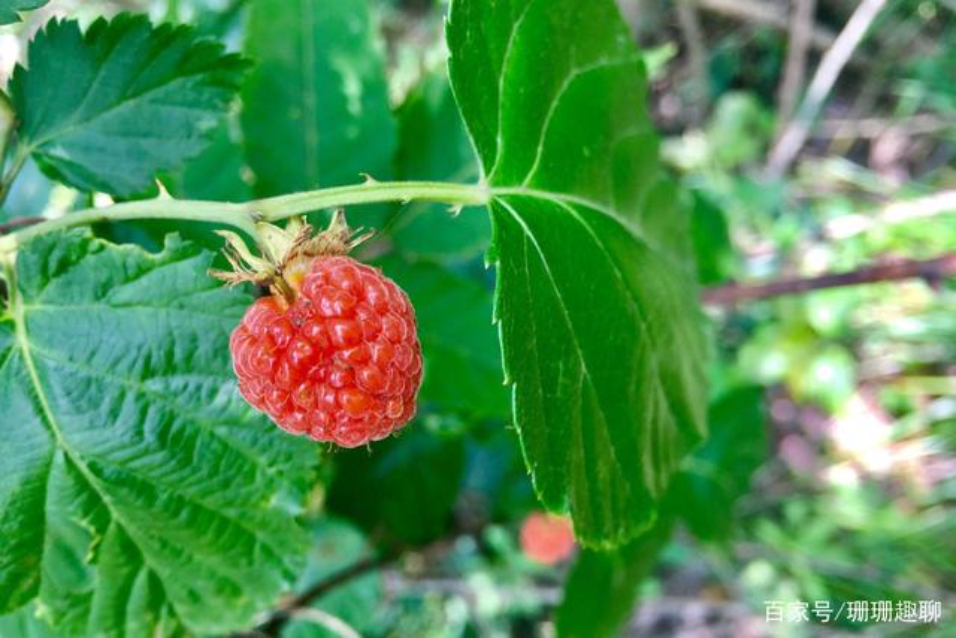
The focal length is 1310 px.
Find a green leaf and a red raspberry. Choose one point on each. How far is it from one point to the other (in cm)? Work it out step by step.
Green leaf: at (118, 102), depth ~ 13.8 cm
Red raspberry: at (332, 354), depth ~ 11.7 cm
Difference across the image ~ 3.6 cm
Depth difference = 13.8 - 11.7 = 2.1 cm
Straight-line distance = sqrt(difference across the image**2 + depth difference**2) = sqrt(3.6**2 + 2.1**2) = 4.2 cm
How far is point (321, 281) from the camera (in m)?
0.114
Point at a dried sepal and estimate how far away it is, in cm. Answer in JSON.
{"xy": [284, 253], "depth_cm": 11.5}
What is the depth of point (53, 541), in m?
0.136
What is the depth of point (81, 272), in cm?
12.9
